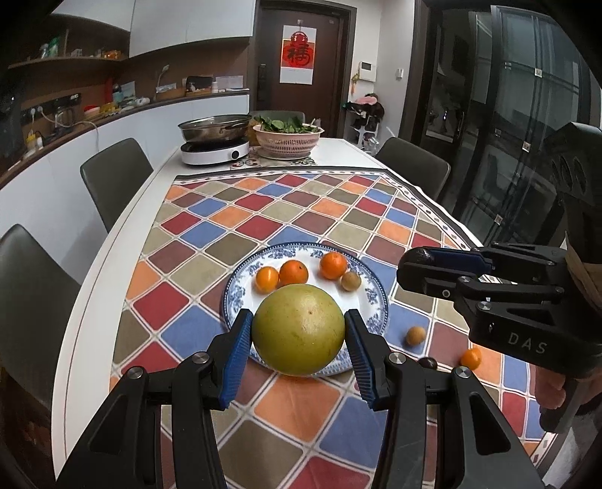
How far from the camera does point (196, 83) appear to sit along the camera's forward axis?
4.607 ft

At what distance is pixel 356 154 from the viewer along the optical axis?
0.899m

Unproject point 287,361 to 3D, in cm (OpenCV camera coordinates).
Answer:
(-0.5, 4.4, 9.0)

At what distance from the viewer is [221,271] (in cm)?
33.7

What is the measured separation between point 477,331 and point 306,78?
2.493 m

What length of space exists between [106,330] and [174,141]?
1.822 meters

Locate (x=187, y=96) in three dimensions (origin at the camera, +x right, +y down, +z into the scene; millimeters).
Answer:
(-910, -1300, 1400)

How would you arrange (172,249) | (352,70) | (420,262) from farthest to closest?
(352,70)
(172,249)
(420,262)

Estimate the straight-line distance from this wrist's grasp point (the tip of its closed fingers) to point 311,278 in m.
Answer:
0.206

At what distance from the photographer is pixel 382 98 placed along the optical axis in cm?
173.7

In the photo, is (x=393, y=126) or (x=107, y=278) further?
(x=393, y=126)

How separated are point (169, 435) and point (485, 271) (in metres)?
0.311

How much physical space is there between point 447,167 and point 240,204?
680mm

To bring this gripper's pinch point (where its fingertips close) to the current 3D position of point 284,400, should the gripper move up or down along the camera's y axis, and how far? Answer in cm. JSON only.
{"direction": "down", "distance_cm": 11.3}

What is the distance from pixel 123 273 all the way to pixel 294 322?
0.367 meters

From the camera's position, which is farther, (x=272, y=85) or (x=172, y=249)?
(x=272, y=85)

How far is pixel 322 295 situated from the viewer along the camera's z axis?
0.351 feet

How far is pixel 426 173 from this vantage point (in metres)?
0.696

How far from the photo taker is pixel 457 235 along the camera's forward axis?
0.473m

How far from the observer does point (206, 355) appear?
0.076 m

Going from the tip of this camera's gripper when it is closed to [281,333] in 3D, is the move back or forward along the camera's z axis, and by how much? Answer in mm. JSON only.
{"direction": "back", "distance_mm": 39}

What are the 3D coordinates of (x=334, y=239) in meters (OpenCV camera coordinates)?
(0.066, -0.031, 0.417)

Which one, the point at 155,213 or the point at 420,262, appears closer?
the point at 420,262

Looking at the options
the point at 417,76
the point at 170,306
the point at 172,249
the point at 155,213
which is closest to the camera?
the point at 170,306

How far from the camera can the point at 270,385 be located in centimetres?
21.5

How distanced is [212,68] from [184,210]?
6.025 feet

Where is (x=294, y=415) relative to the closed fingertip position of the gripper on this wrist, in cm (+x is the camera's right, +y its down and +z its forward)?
(-0.4, 12.5, 6.2)
